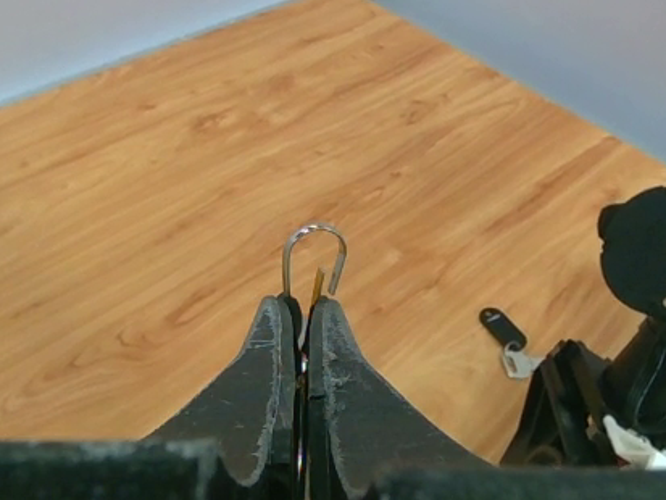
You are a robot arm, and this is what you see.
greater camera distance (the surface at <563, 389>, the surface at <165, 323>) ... The surface at <165, 323>.
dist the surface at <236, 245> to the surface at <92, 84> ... 294 mm.
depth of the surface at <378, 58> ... 877 mm.
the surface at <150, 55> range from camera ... 821 mm.
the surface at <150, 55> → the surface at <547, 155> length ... 475 mm.
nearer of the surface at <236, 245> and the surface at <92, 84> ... The surface at <236, 245>.
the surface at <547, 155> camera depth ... 775 mm.
